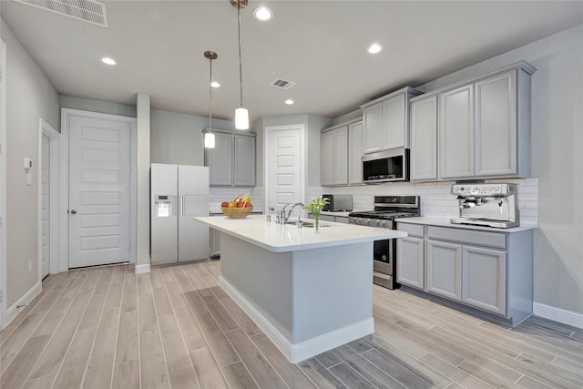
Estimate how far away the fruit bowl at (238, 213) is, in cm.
300.0
